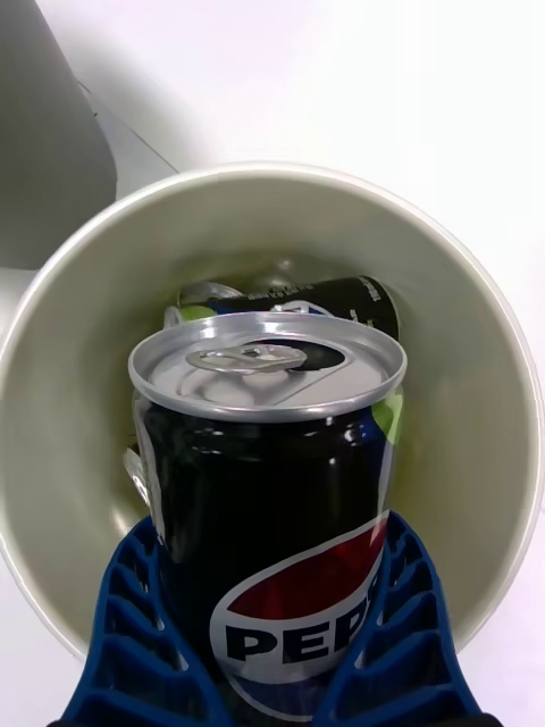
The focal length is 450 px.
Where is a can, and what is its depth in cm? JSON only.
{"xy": [369, 301], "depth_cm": 21.7}
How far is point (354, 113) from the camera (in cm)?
39.1
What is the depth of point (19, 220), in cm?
29.1
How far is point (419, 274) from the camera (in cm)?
19.5
